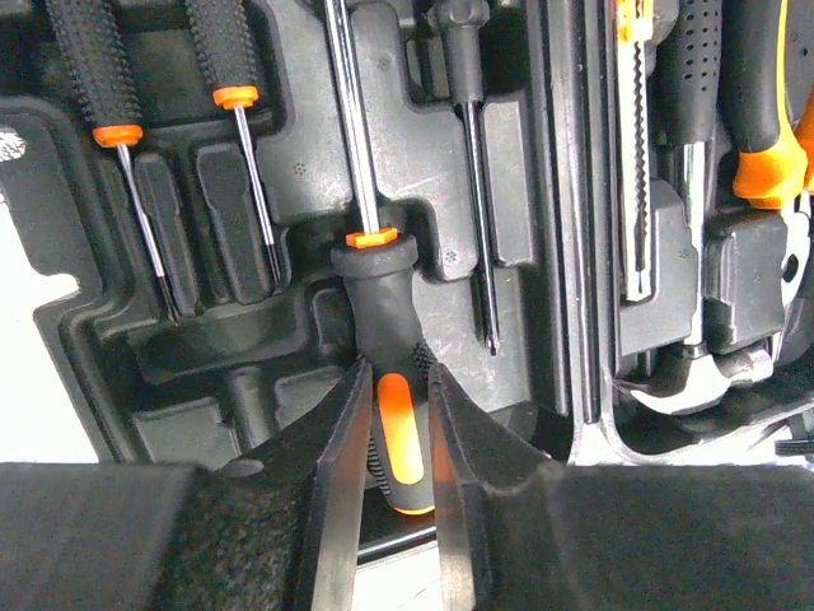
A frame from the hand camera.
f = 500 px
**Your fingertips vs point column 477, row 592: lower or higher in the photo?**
Higher

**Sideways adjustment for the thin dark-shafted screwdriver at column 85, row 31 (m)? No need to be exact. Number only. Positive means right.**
-0.07

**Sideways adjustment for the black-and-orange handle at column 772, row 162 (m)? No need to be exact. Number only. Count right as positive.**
0.14

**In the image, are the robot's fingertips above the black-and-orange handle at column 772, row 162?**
No

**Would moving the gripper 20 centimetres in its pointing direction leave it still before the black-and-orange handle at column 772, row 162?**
No

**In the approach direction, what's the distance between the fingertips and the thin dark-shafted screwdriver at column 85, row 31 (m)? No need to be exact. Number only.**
0.04

